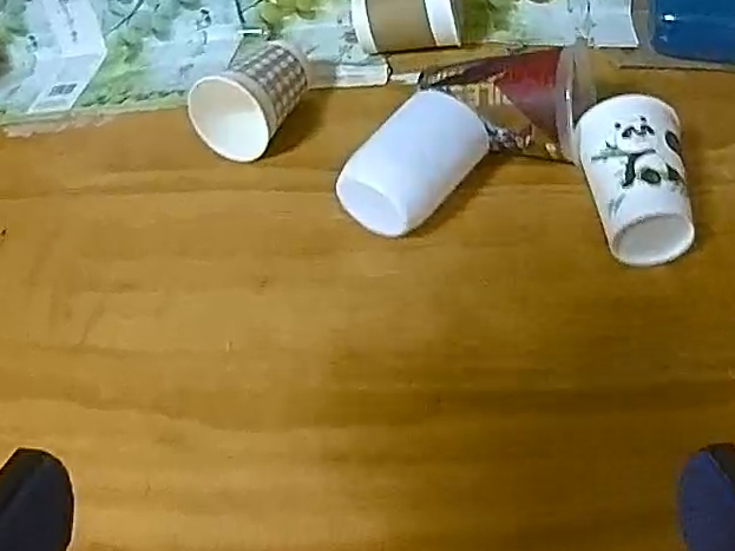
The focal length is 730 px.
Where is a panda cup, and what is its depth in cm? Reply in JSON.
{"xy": [640, 177], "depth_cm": 39.0}
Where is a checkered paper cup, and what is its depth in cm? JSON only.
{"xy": [247, 112], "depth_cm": 51.2}
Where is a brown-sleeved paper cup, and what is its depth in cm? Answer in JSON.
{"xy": [409, 12], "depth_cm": 56.1}
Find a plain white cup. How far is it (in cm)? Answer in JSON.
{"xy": [412, 163], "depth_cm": 43.7}
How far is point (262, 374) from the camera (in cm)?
40.5
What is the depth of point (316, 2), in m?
0.63
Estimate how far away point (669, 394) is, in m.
0.36
